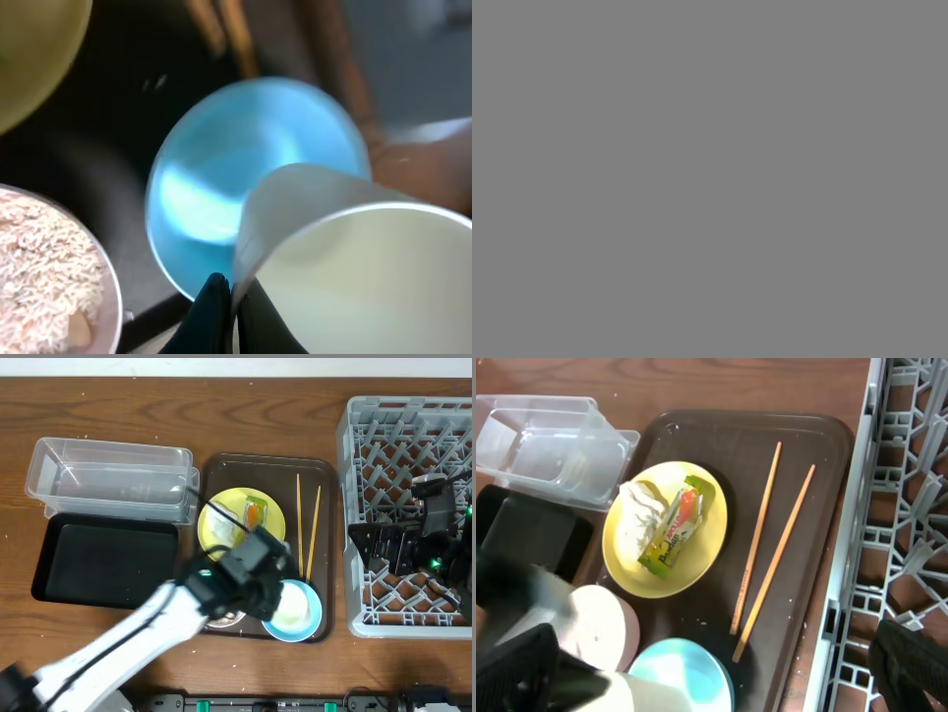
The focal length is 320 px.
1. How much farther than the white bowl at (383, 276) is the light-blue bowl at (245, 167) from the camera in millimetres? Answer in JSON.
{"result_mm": 68}
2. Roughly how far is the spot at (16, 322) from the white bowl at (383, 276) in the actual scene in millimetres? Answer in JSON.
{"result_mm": 179}
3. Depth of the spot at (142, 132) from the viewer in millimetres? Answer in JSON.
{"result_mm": 178}
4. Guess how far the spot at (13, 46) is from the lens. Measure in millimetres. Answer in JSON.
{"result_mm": 146}
